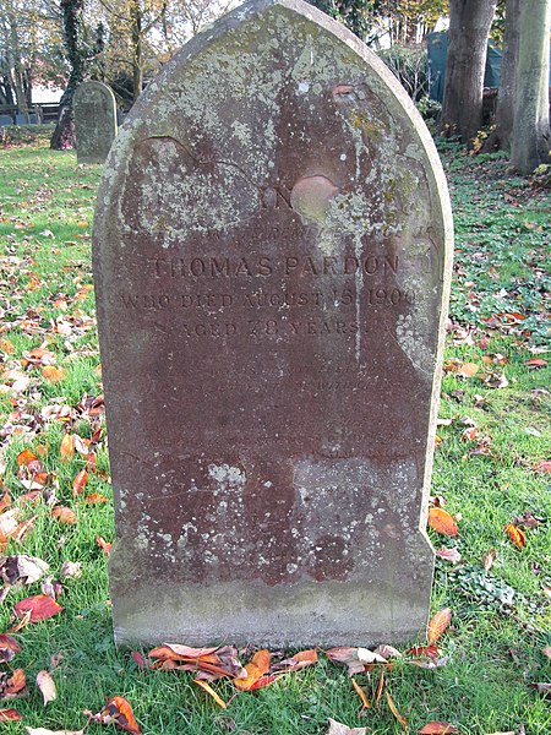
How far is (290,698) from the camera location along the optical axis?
2248mm

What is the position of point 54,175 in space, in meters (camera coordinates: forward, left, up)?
(14.47, 5.13, 4.44)

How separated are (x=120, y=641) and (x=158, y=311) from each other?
4.52 feet

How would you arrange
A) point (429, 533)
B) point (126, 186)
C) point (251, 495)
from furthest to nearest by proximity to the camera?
point (429, 533)
point (251, 495)
point (126, 186)

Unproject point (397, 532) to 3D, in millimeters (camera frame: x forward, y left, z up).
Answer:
(2418, -472, -638)

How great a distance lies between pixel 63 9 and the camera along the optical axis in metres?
19.8

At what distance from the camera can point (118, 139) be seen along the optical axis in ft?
6.47

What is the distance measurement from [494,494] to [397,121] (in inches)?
85.4

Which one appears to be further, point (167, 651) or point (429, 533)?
point (429, 533)

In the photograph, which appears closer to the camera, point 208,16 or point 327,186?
point 327,186

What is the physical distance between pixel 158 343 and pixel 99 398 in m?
2.29

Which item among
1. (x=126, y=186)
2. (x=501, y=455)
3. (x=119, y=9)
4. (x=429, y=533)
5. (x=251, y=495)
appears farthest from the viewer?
(x=119, y=9)

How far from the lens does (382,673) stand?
7.66ft

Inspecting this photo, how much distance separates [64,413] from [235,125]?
8.80 feet

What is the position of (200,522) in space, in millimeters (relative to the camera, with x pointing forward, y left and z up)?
(2422, 292, -601)

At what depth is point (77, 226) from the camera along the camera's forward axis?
919cm

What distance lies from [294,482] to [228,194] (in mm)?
1085

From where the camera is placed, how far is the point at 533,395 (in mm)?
4371

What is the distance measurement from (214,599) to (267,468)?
0.61 m

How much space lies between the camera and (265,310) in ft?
7.08

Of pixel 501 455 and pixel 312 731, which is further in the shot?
pixel 501 455

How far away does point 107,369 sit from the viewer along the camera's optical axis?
7.22 ft

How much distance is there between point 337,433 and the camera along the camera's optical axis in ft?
7.59
